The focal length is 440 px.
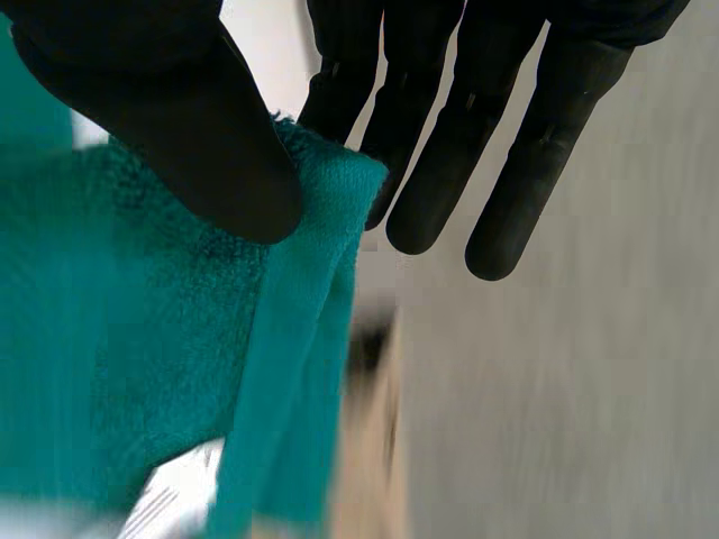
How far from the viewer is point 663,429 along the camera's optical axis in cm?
54.8

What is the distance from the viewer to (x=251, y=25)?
17.96 inches

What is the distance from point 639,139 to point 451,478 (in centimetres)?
51.4

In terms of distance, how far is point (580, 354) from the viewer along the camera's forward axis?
22.25 inches

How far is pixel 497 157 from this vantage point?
0.562 meters

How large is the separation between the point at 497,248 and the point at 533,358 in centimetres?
51.9

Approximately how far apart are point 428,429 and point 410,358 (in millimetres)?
109

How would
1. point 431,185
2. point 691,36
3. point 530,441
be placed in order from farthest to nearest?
point 530,441 → point 691,36 → point 431,185

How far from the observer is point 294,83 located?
0.552 metres

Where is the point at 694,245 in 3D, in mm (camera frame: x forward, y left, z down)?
(511, -395, -24)

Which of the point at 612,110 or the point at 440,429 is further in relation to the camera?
the point at 440,429

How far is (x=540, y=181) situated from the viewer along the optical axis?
12.0 centimetres

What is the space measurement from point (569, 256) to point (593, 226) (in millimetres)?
46

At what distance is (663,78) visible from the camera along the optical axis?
19.56 inches

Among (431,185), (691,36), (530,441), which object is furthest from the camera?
(530,441)

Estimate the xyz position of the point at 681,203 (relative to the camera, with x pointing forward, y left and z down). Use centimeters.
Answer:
(50.9, -37.8, -7.2)

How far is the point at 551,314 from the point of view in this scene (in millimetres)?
570

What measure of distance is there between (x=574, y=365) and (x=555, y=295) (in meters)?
0.095

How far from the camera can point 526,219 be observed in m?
0.121

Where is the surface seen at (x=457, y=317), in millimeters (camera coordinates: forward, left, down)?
(607, -140, 70)

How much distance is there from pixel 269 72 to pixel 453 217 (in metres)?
0.289

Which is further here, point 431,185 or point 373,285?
point 373,285
